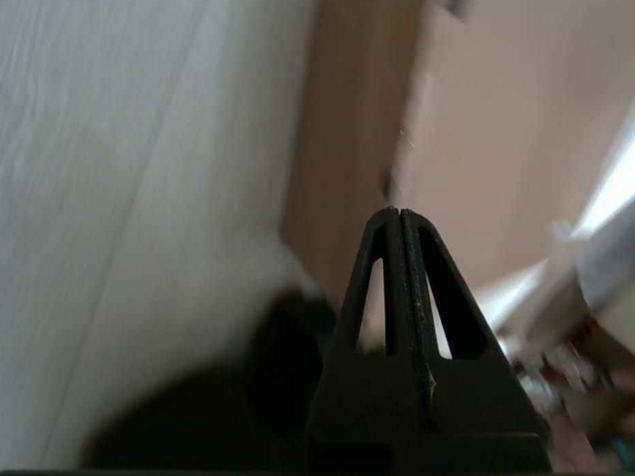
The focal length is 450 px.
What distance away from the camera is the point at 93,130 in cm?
32.4

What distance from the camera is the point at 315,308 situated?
1.822 ft

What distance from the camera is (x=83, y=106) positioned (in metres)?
0.31

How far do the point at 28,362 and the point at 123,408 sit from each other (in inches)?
5.72

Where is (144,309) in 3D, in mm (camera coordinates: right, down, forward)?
(-169, 70, 453)

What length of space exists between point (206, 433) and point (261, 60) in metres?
0.42

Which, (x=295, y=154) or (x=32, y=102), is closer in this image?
(x=32, y=102)

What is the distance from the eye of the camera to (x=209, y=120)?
1.180 feet

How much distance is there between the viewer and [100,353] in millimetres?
460

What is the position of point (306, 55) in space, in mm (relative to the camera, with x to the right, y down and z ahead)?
(-8, -149, 363)

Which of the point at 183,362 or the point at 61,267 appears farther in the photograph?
the point at 183,362

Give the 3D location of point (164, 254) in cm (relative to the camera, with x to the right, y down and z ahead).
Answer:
(-13.9, 1.5, 42.2)

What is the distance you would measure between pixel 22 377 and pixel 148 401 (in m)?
0.15

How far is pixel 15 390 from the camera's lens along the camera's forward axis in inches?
17.23

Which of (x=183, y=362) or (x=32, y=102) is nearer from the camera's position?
(x=32, y=102)

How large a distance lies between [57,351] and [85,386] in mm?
66

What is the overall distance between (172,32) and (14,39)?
8.8 cm

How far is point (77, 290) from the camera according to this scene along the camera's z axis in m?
0.40

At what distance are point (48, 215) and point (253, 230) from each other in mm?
175

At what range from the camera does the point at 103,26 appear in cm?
28.9

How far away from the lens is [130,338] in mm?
469
